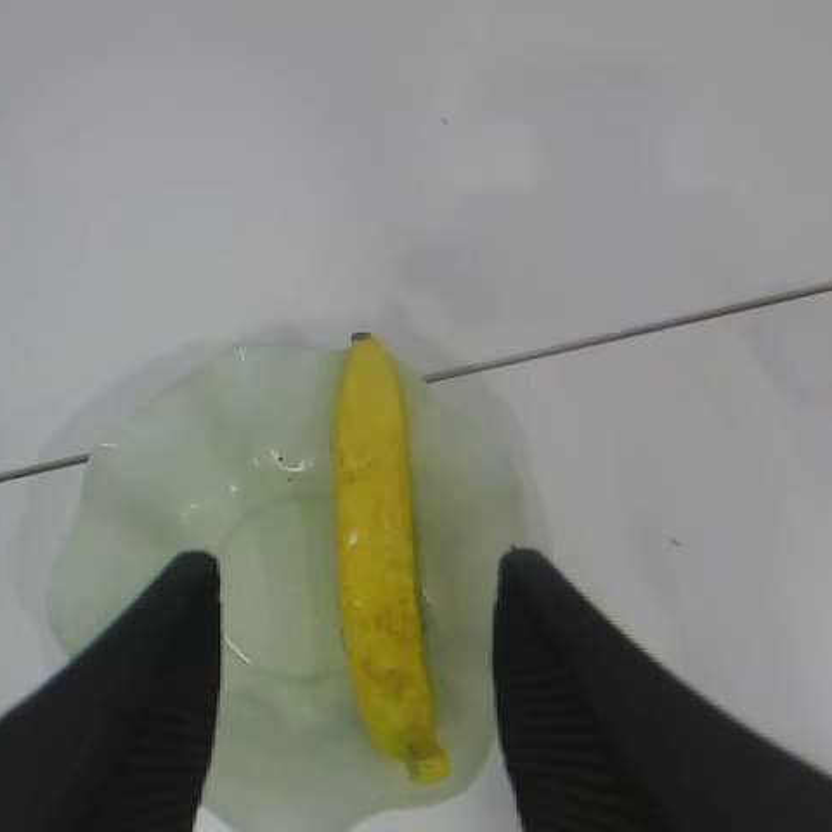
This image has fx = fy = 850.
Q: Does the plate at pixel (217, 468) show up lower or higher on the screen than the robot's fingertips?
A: higher
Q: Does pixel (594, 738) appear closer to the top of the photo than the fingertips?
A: no
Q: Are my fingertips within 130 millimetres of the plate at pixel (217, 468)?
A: no
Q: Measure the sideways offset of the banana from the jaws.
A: right by 13 millimetres
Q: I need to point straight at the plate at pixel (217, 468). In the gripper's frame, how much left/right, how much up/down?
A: left by 69 millimetres, down by 122 millimetres
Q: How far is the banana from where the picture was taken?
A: 388 millimetres
